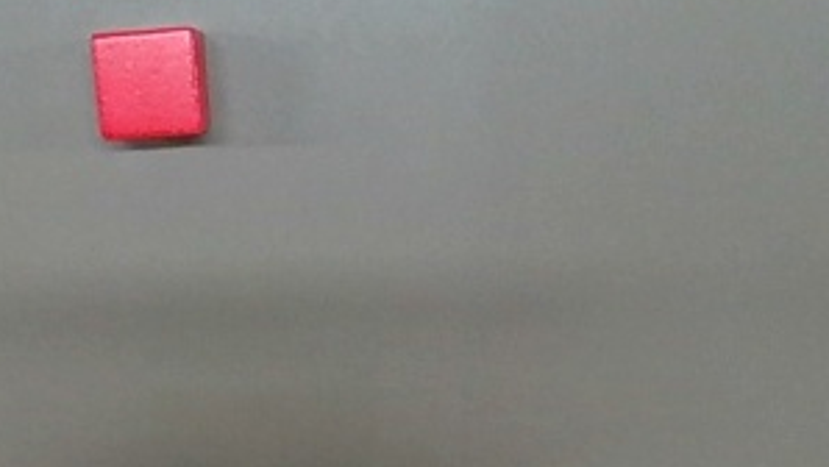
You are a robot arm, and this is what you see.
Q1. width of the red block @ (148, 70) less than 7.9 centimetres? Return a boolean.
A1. true

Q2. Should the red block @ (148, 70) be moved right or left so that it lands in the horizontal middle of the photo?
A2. right

